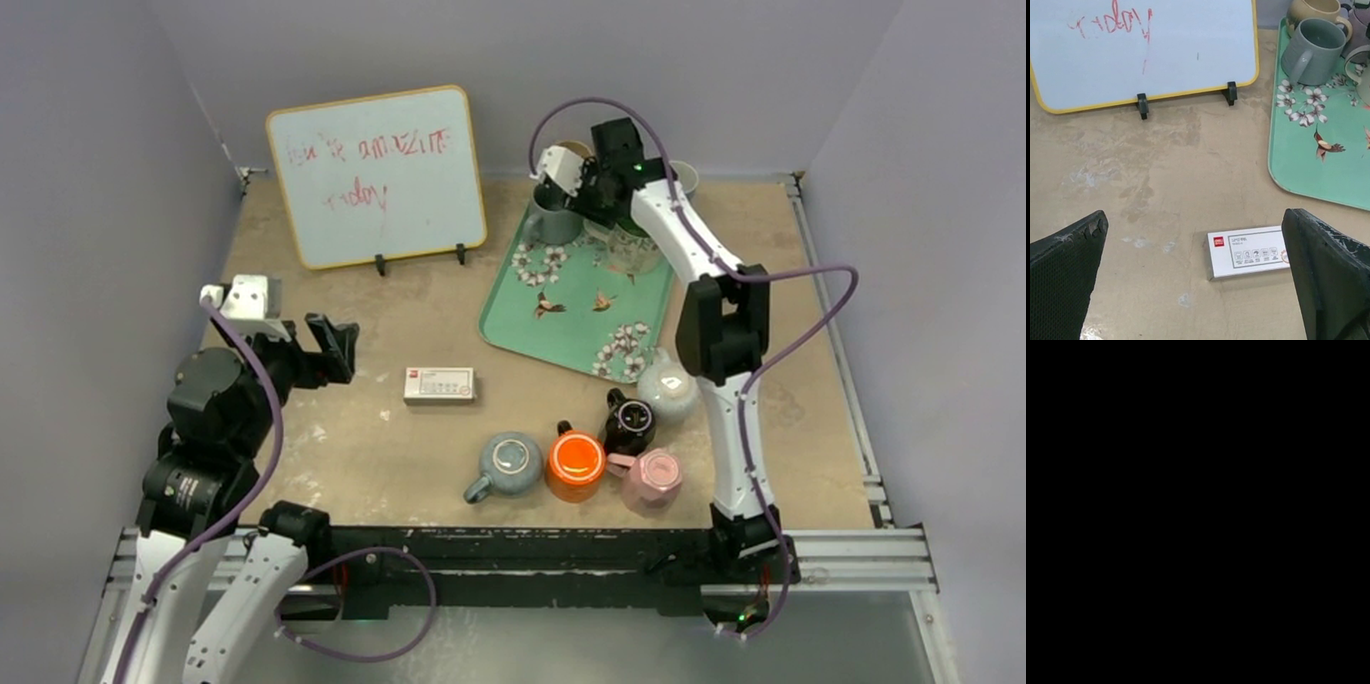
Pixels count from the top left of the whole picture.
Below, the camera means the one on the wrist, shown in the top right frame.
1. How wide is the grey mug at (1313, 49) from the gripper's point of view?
Approx. 9.2cm
